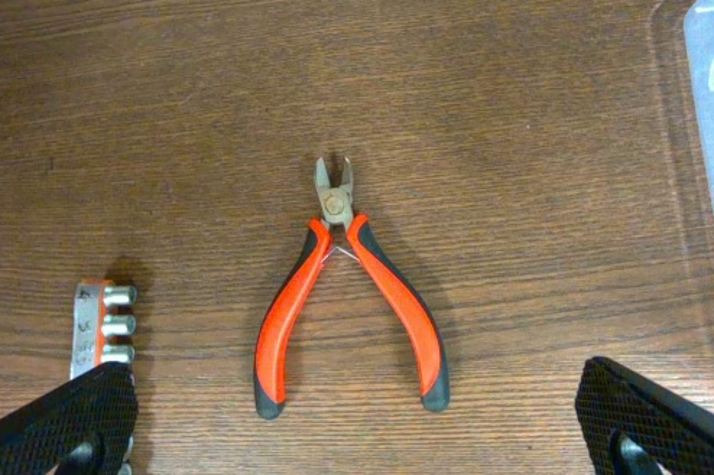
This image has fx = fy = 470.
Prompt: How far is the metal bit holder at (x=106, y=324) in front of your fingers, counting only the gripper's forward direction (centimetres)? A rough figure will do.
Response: Roughly 9 centimetres.

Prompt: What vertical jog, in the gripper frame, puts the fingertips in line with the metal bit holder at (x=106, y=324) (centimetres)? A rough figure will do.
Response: Shift 5 centimetres down.

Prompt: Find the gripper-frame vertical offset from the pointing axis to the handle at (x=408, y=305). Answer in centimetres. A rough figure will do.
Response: Shift 4 centimetres down.

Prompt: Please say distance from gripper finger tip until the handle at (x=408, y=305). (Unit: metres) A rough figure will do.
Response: I'd put it at 0.09 metres.

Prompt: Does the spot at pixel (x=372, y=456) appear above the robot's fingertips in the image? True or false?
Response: False.

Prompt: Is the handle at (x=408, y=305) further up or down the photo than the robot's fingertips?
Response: The handle at (x=408, y=305) is further up in the photo.

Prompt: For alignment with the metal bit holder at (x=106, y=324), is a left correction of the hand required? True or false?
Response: True.

